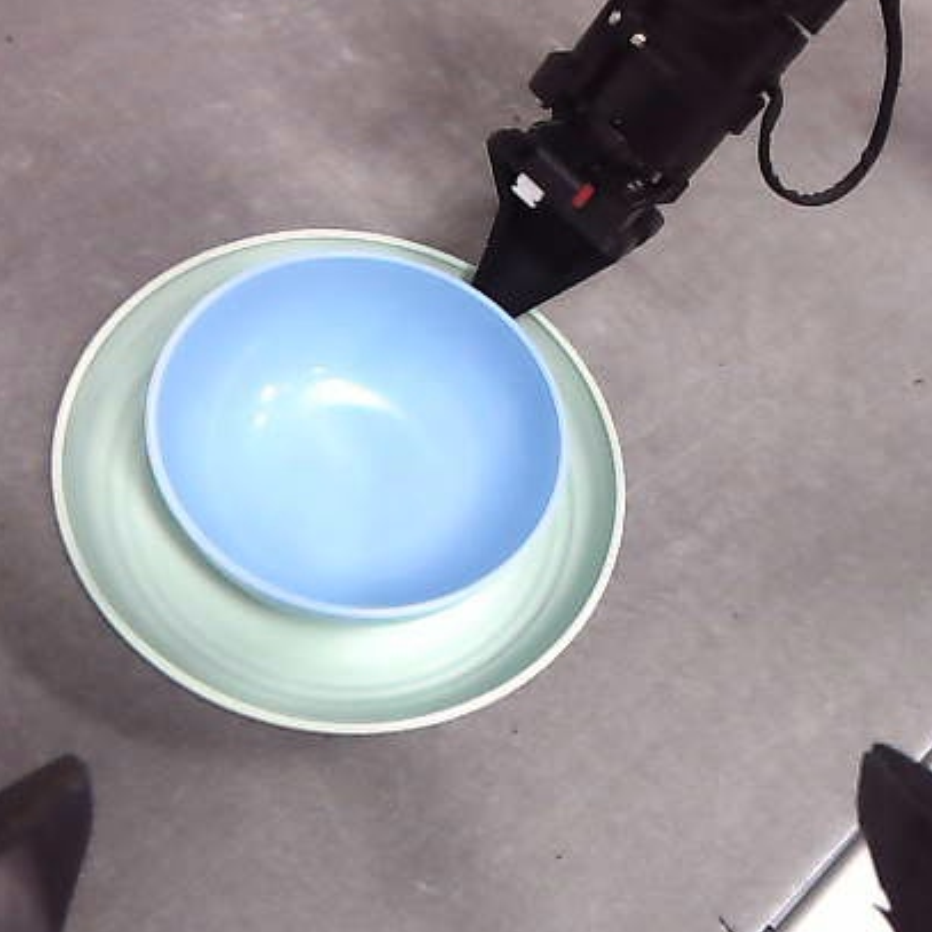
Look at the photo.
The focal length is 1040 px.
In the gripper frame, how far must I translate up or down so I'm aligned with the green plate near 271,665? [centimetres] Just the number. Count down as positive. 8.7
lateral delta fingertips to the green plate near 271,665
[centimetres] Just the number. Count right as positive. -6.8
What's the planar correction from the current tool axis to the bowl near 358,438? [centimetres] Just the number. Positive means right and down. [-4.7, 3.5]
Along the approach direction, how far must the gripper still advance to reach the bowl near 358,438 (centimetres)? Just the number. 27.8
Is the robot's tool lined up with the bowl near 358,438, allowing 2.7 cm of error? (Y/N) N
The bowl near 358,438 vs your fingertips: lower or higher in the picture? higher
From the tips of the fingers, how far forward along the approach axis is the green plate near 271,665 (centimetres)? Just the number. 19.4
